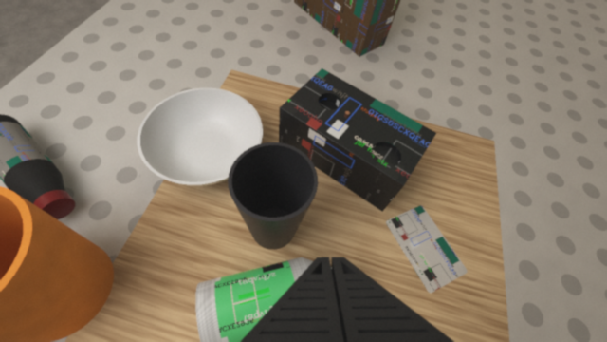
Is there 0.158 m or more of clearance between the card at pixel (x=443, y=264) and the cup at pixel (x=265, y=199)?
nope
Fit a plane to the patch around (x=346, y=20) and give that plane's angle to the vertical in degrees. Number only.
0
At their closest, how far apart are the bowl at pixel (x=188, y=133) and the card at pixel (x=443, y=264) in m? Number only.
0.169
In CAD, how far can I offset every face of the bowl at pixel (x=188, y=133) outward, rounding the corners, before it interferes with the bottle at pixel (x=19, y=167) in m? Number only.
0.078
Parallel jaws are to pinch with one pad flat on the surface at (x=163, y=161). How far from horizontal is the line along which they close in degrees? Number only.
44
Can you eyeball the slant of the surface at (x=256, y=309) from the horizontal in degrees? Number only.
16
